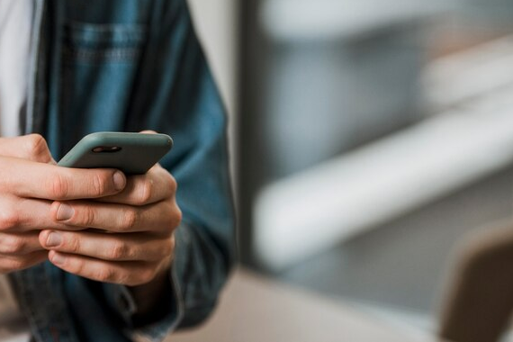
Prompt: Could you estimate how far the smartphone at (x=119, y=151) is from the camera in inches? Roughly is fine.
Response: about 32 inches

